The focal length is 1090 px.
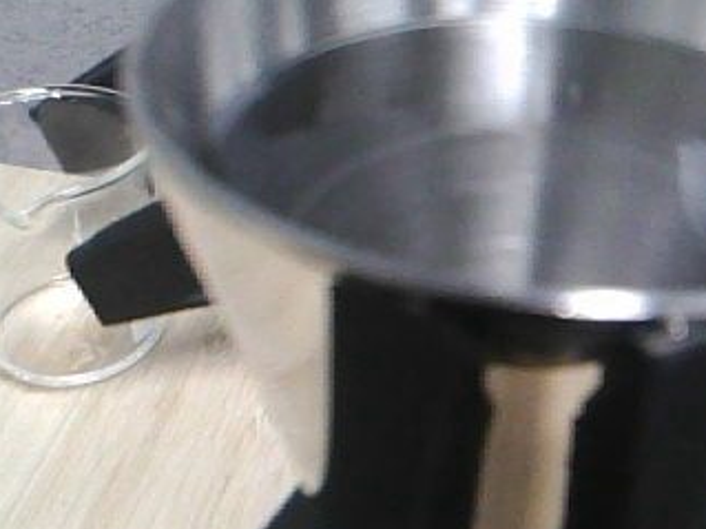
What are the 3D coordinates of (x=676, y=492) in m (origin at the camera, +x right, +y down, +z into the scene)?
(0.020, 0.014, 0.068)

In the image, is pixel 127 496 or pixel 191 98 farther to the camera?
pixel 127 496

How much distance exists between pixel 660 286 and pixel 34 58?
0.400m

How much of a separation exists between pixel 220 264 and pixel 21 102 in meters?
0.281

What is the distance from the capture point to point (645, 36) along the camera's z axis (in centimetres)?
11.4

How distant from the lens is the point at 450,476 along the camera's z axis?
0.221 ft

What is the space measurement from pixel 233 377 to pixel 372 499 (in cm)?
21.7

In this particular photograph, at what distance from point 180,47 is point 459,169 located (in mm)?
37

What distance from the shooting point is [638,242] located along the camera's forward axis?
4.53 inches

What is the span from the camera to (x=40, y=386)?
0.287 m

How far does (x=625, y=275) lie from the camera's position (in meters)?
0.114

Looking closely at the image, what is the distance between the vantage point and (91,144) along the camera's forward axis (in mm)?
303

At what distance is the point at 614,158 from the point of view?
0.116 meters

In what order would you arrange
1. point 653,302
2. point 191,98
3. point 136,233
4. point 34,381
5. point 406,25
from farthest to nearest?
1. point 34,381
2. point 136,233
3. point 406,25
4. point 191,98
5. point 653,302

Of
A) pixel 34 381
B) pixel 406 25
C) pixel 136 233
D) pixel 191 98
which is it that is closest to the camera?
pixel 191 98

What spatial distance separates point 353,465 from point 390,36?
0.055 meters

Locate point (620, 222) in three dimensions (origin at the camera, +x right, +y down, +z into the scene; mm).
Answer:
(29, -4, 116)

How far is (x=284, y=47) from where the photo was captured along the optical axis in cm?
10.6

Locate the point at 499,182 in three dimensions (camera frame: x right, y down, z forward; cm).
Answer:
(1.6, -0.9, 11.8)

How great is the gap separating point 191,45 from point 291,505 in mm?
39

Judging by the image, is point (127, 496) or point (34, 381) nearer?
point (127, 496)

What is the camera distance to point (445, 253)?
115 millimetres

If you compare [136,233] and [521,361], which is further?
[136,233]
